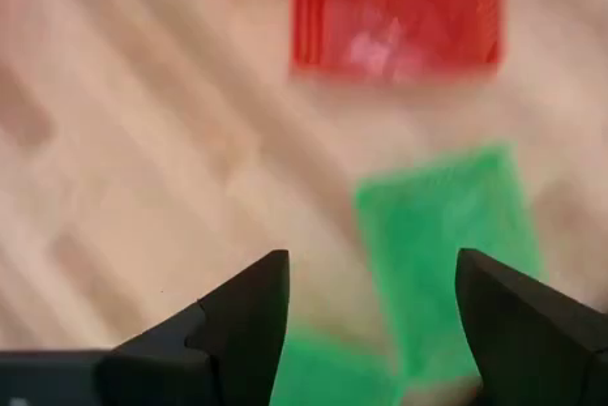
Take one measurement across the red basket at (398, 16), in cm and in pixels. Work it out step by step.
Real size: about 16.2 cm
Opposite edges: (295, 18), (501, 18)
Size in the image = 501 - 295 = 206 px
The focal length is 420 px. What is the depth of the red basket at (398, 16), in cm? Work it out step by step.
Distance from the camera = focal length * real size / size in the image = 420 * 16.2 / 206 = 33.0 cm
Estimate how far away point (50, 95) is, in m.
0.394
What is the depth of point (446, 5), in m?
0.356
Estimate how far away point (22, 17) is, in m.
0.396
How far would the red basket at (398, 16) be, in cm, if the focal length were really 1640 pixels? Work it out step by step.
Distance from the camera = focal length * real size / size in the image = 1640 * 16.2 / 206 = 129.0 cm
